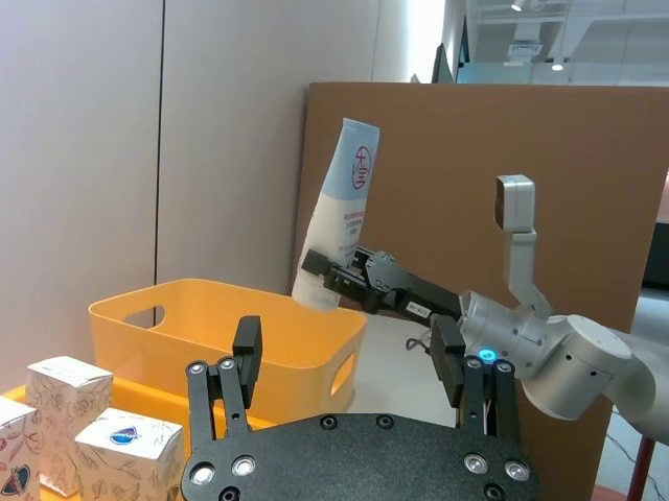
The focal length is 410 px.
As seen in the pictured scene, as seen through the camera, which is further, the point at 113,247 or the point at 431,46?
the point at 431,46

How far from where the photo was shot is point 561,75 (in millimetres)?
3690

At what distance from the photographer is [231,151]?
0.726 meters

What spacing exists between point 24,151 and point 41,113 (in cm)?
4.4

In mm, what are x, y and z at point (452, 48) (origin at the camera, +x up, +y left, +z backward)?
(1444, -839, -2885)

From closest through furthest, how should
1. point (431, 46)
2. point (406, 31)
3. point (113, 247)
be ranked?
point (113, 247), point (406, 31), point (431, 46)

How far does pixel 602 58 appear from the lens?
3557mm

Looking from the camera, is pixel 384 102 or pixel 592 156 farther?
pixel 384 102

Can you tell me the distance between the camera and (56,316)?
46.6cm

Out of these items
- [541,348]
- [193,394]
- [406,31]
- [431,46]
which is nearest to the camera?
[193,394]

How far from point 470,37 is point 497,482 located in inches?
179.05

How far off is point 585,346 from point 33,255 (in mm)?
544

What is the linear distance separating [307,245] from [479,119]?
0.598 m

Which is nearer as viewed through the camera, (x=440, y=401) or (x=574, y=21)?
(x=440, y=401)

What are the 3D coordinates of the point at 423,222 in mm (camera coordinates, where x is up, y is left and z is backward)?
(64, -194, -884)

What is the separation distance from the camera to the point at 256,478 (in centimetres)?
12.0

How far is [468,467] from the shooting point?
12.3cm

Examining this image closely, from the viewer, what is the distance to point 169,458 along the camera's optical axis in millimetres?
277

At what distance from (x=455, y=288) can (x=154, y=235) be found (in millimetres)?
601

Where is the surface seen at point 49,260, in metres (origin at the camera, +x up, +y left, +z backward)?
(-0.008, 0.311, -0.447)

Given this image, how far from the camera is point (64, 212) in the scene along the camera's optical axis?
453 millimetres

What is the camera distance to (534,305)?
357mm

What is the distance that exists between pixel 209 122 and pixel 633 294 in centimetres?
81.0
